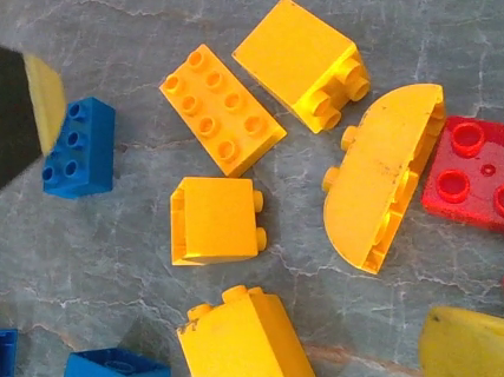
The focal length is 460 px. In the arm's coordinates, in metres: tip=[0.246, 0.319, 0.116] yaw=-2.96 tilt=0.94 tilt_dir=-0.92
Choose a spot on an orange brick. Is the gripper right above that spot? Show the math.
Orange brick: pixel (250, 361)
Spot straight below the gripper: (325, 328)
Offset right in the picture ≈ -0.017 m
Offset up in the picture ≈ -0.010 m
Picture right, in the arm's axes = (cos(yaw), sin(yaw)) = (cos(-2.96), sin(-2.96)) = (-0.984, -0.181)
Picture up, in the arm's axes = (-sin(yaw), cos(yaw)) = (0.181, -0.984)
Move = offset right × picture right + offset up × picture up = -0.017 × (-0.984, -0.181) + (-0.010) × (0.181, -0.984) = (0.015, 0.013) m
New position = tip + move = (0.246, 0.319) + (0.015, 0.013) = (0.261, 0.332) m
Distance to move = √(0.015² + 0.013²) = 0.01985 m
Lined up (within 0.02 m)? 0.01985 < 0.02, so yes
